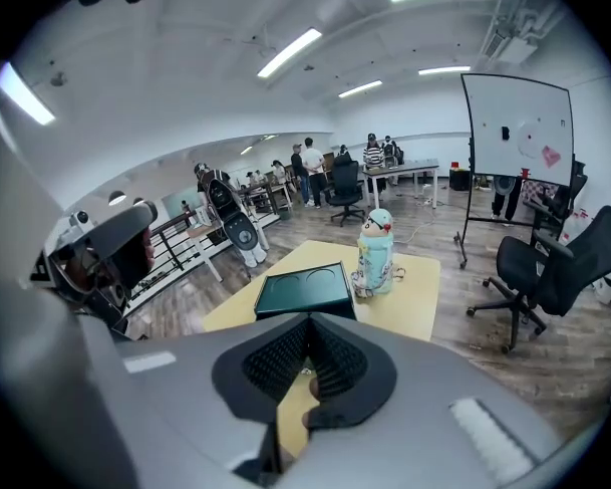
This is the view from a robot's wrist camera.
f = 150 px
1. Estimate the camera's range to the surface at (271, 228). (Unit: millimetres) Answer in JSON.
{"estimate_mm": 3362}
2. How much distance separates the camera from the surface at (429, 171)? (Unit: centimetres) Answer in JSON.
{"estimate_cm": 354.7}
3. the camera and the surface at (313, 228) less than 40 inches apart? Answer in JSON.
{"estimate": false}
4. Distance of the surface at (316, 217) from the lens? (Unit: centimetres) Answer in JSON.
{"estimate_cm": 320.6}
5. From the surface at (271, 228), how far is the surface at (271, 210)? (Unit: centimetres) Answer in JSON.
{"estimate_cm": 100.0}
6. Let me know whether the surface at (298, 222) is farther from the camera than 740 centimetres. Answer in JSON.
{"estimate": false}
